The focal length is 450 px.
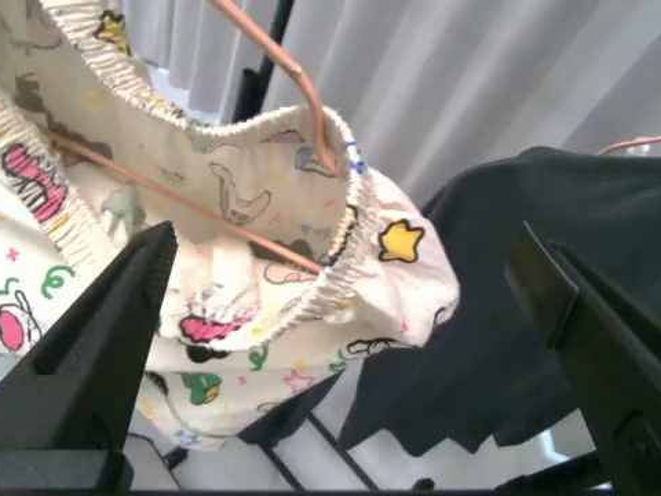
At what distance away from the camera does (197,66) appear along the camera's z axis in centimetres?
165.0

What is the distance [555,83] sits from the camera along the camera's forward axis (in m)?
0.978

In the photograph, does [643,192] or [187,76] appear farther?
[187,76]

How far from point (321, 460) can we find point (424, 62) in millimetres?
1042

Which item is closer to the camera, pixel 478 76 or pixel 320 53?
pixel 478 76

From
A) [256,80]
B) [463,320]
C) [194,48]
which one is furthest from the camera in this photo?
[194,48]

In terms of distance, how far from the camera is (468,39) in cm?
106.3

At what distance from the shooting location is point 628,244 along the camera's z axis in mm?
474

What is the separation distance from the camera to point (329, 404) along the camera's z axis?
46.59 inches

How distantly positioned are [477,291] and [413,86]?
858 millimetres

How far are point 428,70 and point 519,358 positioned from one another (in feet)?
2.673

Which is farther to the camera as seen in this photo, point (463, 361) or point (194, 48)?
point (194, 48)

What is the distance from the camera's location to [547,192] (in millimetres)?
415

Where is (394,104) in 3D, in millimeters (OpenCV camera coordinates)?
(180, -408, 1266)

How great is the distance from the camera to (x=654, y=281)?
1.767ft

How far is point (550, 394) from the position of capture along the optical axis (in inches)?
29.19

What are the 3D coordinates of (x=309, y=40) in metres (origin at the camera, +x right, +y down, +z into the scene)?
(-0.066, -0.633, 1.346)

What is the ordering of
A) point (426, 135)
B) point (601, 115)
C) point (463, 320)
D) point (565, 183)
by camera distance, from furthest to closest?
point (426, 135), point (601, 115), point (463, 320), point (565, 183)

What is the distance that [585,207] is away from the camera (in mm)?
429

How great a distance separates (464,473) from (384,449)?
9.71 inches

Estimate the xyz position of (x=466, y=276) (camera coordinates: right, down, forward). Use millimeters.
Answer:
(143, 30, 479)

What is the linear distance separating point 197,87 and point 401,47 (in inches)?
34.48

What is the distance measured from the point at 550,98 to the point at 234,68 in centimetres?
102.7
